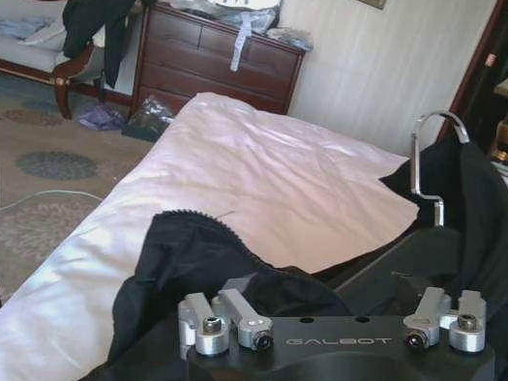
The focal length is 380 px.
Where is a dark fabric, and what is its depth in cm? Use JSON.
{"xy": [104, 2], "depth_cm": 229.4}
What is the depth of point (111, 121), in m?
2.635
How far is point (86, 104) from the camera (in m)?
2.909
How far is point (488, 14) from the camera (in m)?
3.417
